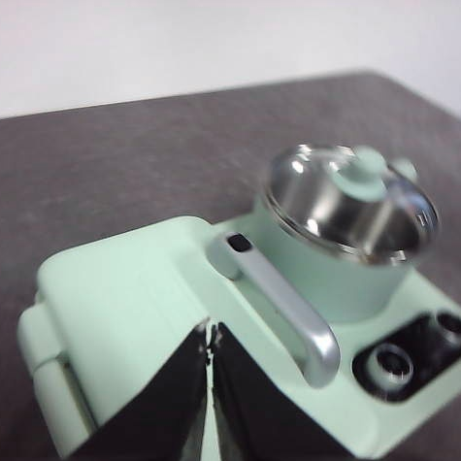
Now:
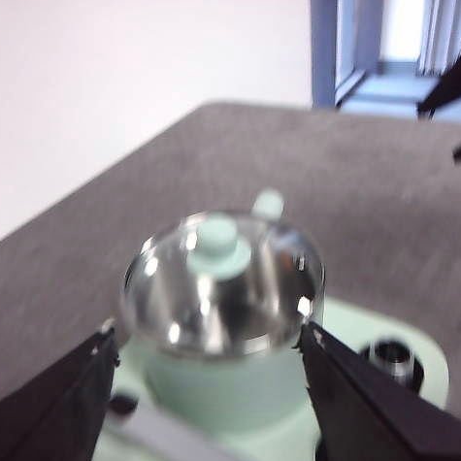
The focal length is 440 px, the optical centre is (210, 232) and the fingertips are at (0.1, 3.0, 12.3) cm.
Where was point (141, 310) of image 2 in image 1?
[275, 190]
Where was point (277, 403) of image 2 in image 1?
[346, 306]
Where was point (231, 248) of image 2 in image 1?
[372, 179]
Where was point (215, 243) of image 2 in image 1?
[362, 169]
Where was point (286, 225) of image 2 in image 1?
[420, 187]
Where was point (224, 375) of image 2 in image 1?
[321, 257]
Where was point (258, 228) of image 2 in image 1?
[393, 179]
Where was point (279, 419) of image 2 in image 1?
[340, 320]
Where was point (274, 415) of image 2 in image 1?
[339, 315]
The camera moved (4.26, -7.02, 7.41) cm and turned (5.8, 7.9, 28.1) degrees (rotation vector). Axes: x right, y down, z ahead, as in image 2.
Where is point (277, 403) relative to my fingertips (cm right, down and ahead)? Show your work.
Same point in image 1: (346, 306)
Lens distortion: small
Without the rotation = (346, 306) rotated by (-5.8, -7.9, -28.1) degrees = (314, 290)
Disparity in y = 290 - 403 = -113 px
Pixels from centre = 290 - 232 = 58 px
Depth = (focal length × move down - pixels from centre × move ahead) / disparity = (440 × (-7.02) - 58 × 7.41) / (-113) = (-3088.8 - 429.78) / (-113) = -3518.58 / (-113) = 31.1 cm
Right of the camera = (x - centre x) × depth / focal length = (277 - 210) × 31.1 / 440 = 4.7 cm
Down from the camera = (y - centre y) × depth / focal length = (403 - 232) × 31.1 / 440 = 12.1 cm
Offset = (right, down, depth) - fingertips = (4.7, 12.1, 31.1) - (0.1, 3.0, 12.3) = (4.6, 9.1, 18.8) cm
Would the fingertips close on that exact spot? no
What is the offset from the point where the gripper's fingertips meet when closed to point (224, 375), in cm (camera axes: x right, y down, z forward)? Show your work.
Same point in image 1: (321, 257)
Lens distortion: small
Without the rotation = (321, 257) rotated by (-5.8, -7.9, -28.1) degrees = (270, 259)
Disparity in y = 259 - 375 = -116 px
Pixels from centre = 259 - 232 = 27 px
Depth = (focal length × move down - pixels from centre × move ahead) / disparity = (440 × (-7.02) - 27 × 7.41) / (-116) = (-3088.8 - 200.07) / (-116) = -3288.87 / (-116) = 28.4 cm
Right of the camera = (x - centre x) × depth / focal length = (224 - 210) × 28.4 / 440 = 0.9 cm
Down from the camera = (y - centre y) × depth / focal length = (375 - 232) × 28.4 / 440 = 9.2 cm
Offset = (right, down, depth) - fingertips = (0.9, 9.2, 28.4) - (0.1, 3.0, 12.3) = (0.8, 6.2, 16.1) cm
Would the fingertips close on that exact spot? no
